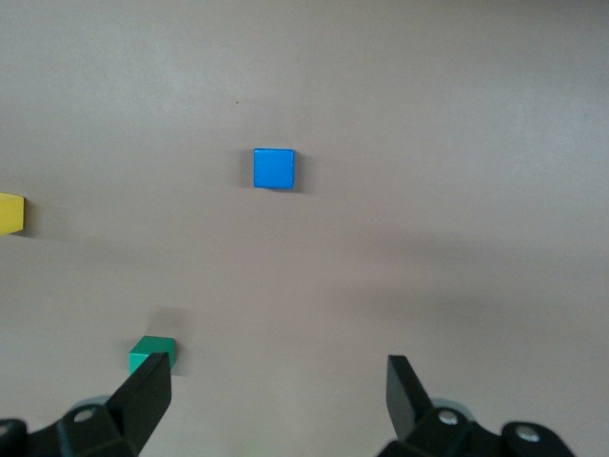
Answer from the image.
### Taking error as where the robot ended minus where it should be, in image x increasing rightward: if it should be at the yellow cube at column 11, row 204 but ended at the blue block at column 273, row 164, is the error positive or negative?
positive

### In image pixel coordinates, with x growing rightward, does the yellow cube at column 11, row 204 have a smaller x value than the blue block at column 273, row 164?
yes

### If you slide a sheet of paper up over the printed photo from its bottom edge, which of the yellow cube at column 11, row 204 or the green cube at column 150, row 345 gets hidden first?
the green cube

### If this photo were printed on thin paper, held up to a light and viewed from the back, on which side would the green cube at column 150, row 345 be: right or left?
right

